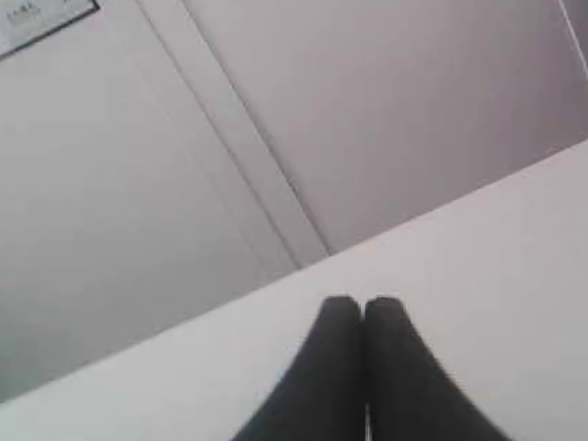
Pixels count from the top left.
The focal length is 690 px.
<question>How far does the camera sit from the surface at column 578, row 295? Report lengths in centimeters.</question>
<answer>54.2 cm</answer>
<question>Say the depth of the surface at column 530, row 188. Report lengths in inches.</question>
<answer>28.2 in</answer>
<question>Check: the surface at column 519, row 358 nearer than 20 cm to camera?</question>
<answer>no</answer>
